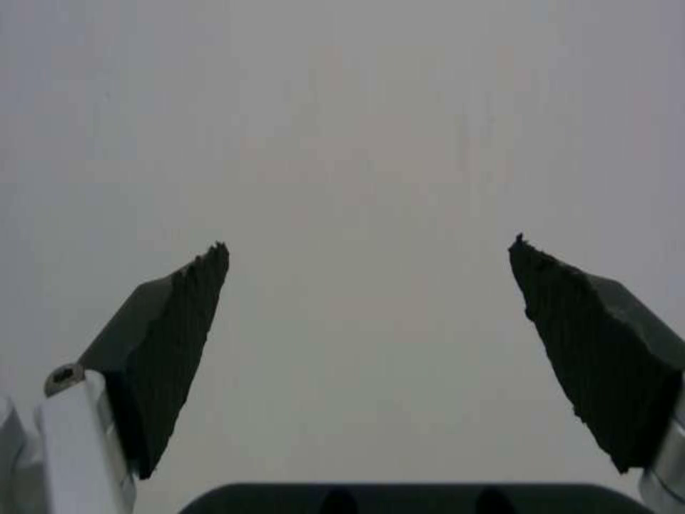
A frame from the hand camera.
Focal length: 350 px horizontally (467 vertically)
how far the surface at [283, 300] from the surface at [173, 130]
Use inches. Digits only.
8.8

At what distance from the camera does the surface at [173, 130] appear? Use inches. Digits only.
17.9

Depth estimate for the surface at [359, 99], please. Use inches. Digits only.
16.0

